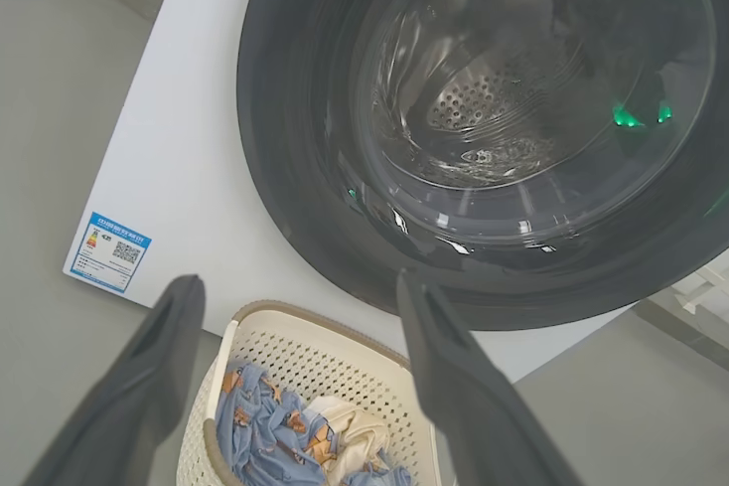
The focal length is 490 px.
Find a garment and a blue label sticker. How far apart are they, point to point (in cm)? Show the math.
Garment: at (268, 431), depth: about 50.1 cm
Blue label sticker: at (113, 245), depth: about 51.3 cm
Difference across the image: about 24.9 cm
Depth difference = 51.3 - 50.1 = 1.2 cm
Distance = sqrt(difference across the image^2 + depth difference^2) = sqrt(24.9^2 + 1.2^2) = 24.9 cm
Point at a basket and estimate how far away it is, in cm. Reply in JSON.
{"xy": [321, 360], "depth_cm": 59.0}
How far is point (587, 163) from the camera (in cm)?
47.8
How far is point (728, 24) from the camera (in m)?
0.355
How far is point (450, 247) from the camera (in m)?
0.488
